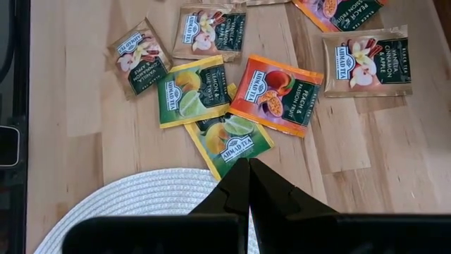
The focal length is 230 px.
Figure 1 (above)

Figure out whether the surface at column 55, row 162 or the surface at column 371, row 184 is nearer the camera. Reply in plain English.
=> Pretty sure it's the surface at column 371, row 184.
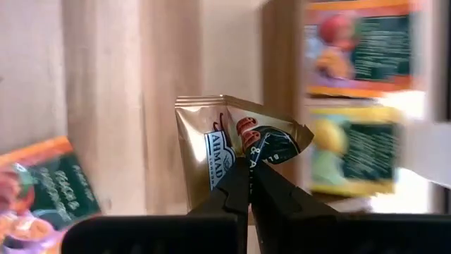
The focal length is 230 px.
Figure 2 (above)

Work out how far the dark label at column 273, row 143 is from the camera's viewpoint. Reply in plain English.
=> It's 108mm away.
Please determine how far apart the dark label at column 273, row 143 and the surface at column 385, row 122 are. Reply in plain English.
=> roughly 104mm
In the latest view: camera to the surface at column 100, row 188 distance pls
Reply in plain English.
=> About 148mm from the camera.
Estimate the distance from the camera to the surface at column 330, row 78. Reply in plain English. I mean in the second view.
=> Estimated at 165mm.
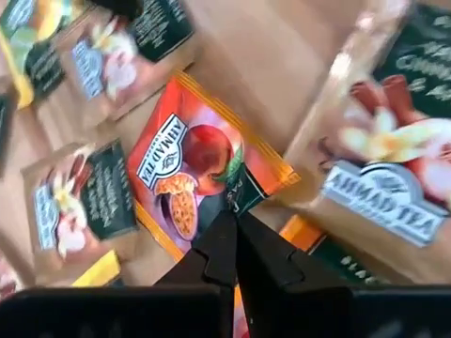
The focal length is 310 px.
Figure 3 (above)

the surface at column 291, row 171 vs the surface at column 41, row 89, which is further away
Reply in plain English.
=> My answer is the surface at column 41, row 89.
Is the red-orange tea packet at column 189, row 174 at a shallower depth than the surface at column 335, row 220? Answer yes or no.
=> no
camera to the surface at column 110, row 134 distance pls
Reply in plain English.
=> About 146mm.
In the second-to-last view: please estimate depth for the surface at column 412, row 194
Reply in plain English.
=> 282mm from the camera.
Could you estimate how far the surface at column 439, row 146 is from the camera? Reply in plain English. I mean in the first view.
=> 197mm from the camera.
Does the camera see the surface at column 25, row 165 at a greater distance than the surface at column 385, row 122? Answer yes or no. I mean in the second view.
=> no
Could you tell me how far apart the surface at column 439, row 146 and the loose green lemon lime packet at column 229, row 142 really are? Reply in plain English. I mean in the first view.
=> approx 186mm
